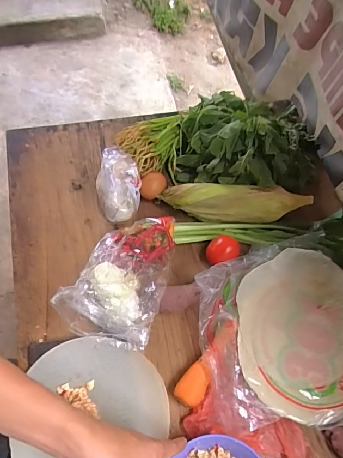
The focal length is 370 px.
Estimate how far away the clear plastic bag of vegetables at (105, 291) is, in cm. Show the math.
Edges: (169, 216), (127, 346)
Physical span ≈ 20.2 cm
Span in the image = sqrt((169 - 127)^2 + (346 - 216)^2) = 137 px
Depth = focal length * physical span / span in the image = 370 * 20.2 / 137 = 54.6 cm
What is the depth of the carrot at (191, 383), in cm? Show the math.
Edges: (205, 364), (178, 401)
Physical span ≈ 6.4 cm
Span in the image = sqrt((205 - 178)^2 + (401 - 364)^2) = 46 px
Depth = focal length * physical span / span in the image = 370 * 6.4 / 46 = 51.5 cm
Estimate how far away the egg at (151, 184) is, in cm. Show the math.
Edges: (152, 171), (152, 199)
Physical span ≈ 4.9 cm
Span in the image = 199 - 171 = 28 px
Depth = focal length * physical span / span in the image = 370 * 4.9 / 28 = 64.8 cm
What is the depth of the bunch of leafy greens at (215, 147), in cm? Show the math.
Edges: (118, 134), (316, 146)
Physical span ≈ 35.4 cm
Span in the image = sqrt((316 - 118)^2 + (146 - 134)^2) = 198 px
Depth = focal length * physical span / span in the image = 370 * 35.4 / 198 = 66.2 cm
